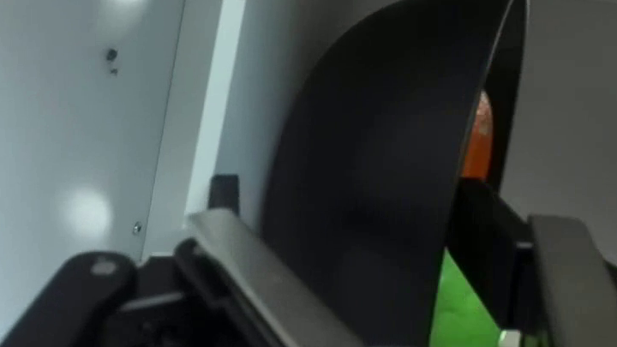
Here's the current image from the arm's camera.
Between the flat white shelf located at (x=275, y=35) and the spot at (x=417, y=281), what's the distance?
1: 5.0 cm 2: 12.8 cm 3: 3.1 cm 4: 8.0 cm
4: 8.0 cm
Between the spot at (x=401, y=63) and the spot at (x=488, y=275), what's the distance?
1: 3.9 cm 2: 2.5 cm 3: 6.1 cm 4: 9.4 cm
3: 6.1 cm
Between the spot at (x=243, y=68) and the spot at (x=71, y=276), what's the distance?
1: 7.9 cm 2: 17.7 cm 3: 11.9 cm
1: 7.9 cm
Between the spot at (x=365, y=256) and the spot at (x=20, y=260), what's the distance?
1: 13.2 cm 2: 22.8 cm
2: 22.8 cm
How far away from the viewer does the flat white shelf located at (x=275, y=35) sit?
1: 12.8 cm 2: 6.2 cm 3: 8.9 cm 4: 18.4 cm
4: 18.4 cm
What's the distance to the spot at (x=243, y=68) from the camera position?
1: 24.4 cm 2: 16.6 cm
2: 16.6 cm
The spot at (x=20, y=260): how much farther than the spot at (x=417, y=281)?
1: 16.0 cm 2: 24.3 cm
1: 16.0 cm
